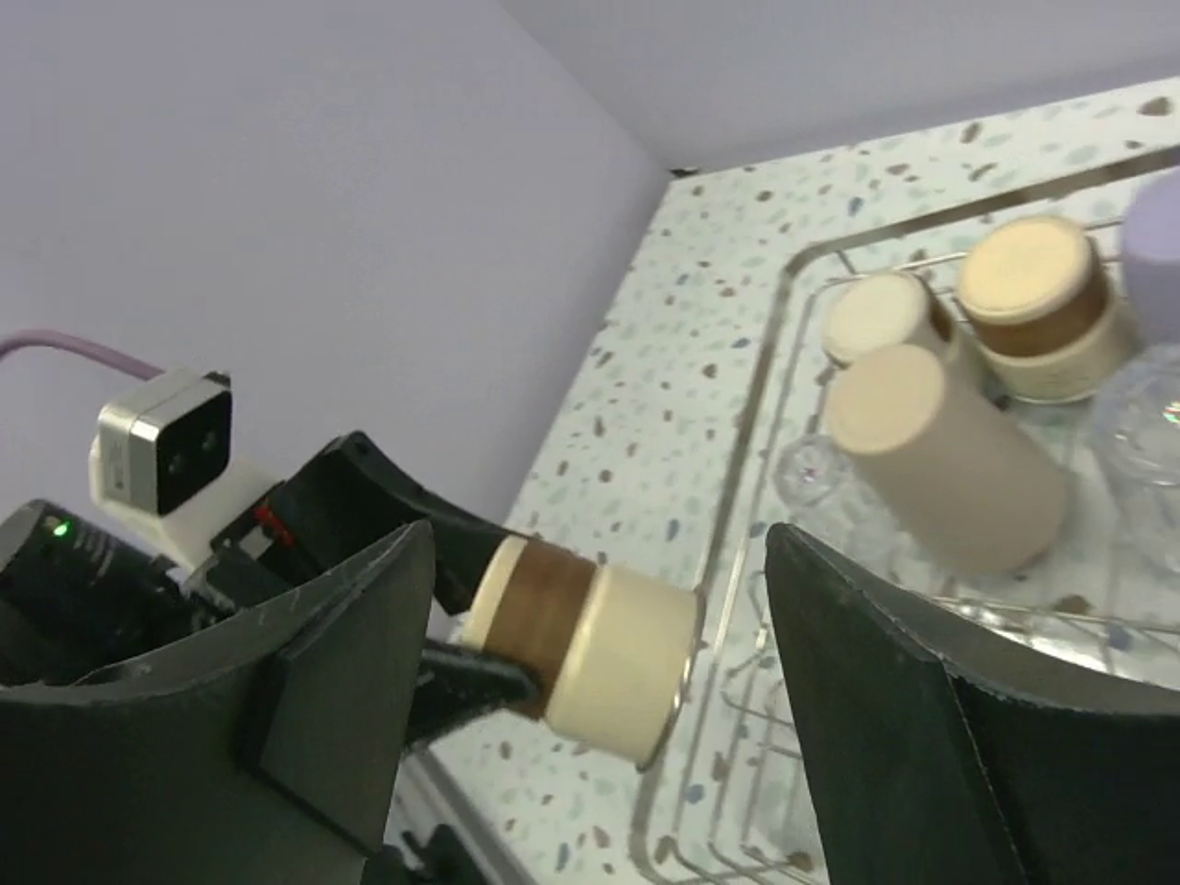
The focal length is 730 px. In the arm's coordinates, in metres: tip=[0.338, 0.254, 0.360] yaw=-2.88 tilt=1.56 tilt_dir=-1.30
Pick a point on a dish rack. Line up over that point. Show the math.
Dish rack: pixel (723, 802)
Where the gripper would land: (1115, 820)
Gap right in the image ≈ -0.224 m
Gap up in the image ≈ 0.045 m
Image right, in the arm's axes = (cos(yaw), sin(yaw)) = (cos(-2.88), sin(-2.88)) = (-0.966, -0.259)
Image up, in the arm's axes = (-sin(yaw), cos(yaw)) = (0.259, -0.966)
Move = gap right · image right + gap up · image up = -0.224 · (-0.966, -0.259) + 0.045 · (0.259, -0.966) = (0.228, 0.015) m
Goal = tip + move = (0.338, 0.254) + (0.228, 0.015) = (0.566, 0.269) m
Distance to move = √(0.228² + 0.015²) = 0.228 m
Already lined up (within 0.02 m)? 0.228 ≥ 0.02, so no
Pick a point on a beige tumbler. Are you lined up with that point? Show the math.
Beige tumbler: pixel (978, 493)
Where the gripper would land: (1115, 820)
Gap right in the image ≈ 0.019 m (as if seen from straight overhead; perspective puts the point's pixel left of the landing spot)
Gap up in the image ≈ 0.126 m
Image right, in the arm's axes = (cos(yaw), sin(yaw)) = (cos(-2.88), sin(-2.88)) = (-0.966, -0.259)
Image up, in the arm's axes = (-sin(yaw), cos(yaw)) = (0.259, -0.966)
Move = gap right · image right + gap up · image up = 0.019 · (-0.966, -0.259) + 0.126 · (0.259, -0.966) = (0.014, -0.127) m
Goal = tip + move = (0.338, 0.254) + (0.014, -0.127) = (0.352, 0.127) m
Distance to move = √(0.014² + (-0.127)²) = 0.128 m
Lined up (within 0.02 m)? 0.128 ≥ 0.02, so no
